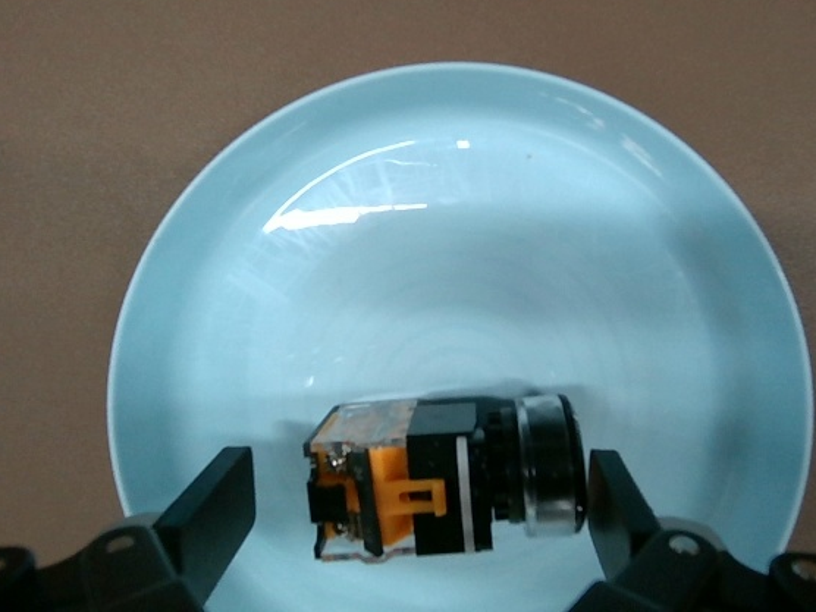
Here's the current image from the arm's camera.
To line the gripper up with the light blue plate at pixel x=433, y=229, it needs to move 0.4cm to the right.
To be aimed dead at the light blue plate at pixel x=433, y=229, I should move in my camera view up.
